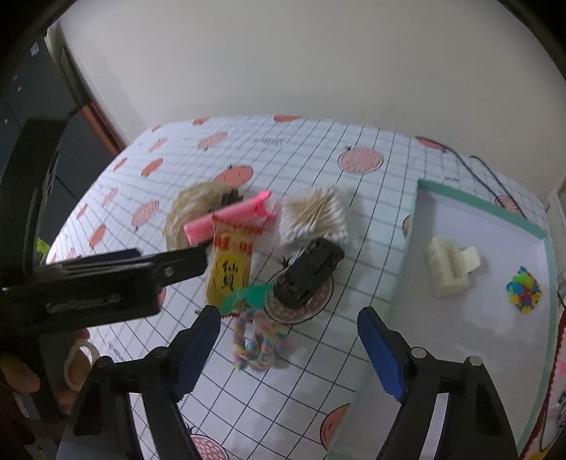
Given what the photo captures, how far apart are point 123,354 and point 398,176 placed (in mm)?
447

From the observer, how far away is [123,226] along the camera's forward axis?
0.339 metres

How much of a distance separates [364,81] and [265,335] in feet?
1.524

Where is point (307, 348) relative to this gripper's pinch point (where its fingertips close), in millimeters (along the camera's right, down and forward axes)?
(17, 52, 51)

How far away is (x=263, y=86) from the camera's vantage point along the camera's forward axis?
42.7 cm

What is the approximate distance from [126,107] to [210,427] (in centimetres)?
135.6

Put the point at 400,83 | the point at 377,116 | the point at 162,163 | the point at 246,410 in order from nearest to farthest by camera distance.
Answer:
1. the point at 246,410
2. the point at 400,83
3. the point at 377,116
4. the point at 162,163

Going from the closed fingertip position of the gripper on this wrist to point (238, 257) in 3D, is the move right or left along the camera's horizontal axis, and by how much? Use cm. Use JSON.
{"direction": "left", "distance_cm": 4.7}

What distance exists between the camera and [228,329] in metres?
0.203

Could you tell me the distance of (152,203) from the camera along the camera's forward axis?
34.8cm

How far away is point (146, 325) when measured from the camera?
0.222m

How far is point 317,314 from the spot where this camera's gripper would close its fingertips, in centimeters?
7.4

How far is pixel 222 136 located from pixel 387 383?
0.493 m

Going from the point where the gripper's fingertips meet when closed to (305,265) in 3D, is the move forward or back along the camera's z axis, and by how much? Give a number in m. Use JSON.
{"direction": "forward", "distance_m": 0.065}

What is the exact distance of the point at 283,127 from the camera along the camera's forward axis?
377mm

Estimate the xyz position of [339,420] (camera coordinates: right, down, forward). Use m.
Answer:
(0.044, 0.145, 0.140)

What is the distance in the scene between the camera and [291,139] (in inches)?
13.67

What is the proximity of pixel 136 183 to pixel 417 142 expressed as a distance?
0.599 meters

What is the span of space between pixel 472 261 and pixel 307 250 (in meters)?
0.164

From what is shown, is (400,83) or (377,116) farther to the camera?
(377,116)

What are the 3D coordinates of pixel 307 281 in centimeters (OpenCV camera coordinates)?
(1.7, 2.7, 18.8)

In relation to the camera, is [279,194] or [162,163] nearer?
[279,194]

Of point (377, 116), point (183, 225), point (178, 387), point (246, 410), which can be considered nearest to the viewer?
point (178, 387)

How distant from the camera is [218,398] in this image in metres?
0.168

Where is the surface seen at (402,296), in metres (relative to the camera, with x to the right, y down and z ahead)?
(0.108, 0.044, 0.181)

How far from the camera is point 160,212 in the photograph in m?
0.326
